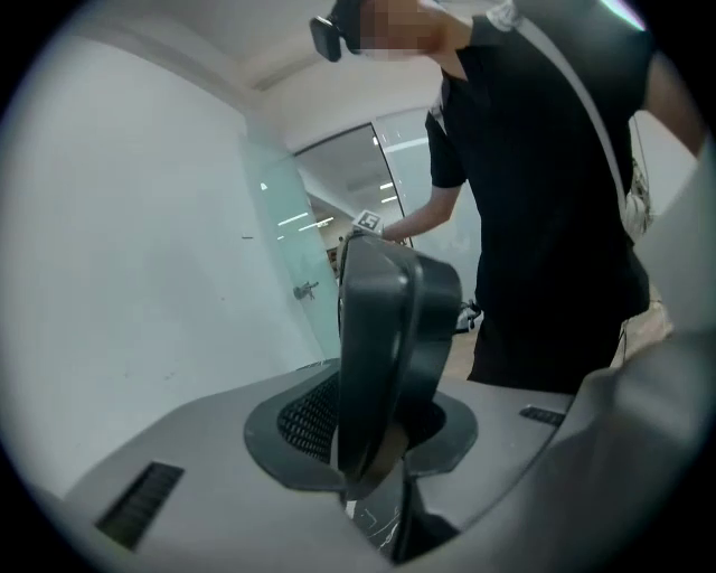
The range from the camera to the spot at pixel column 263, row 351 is 0.771 m.
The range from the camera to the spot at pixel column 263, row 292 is 0.895 m.
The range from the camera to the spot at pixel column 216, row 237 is 0.671 m.
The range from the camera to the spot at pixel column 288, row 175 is 1.439 m.
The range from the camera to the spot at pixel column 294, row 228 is 1.366 m.
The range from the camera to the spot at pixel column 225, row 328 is 0.620 m.
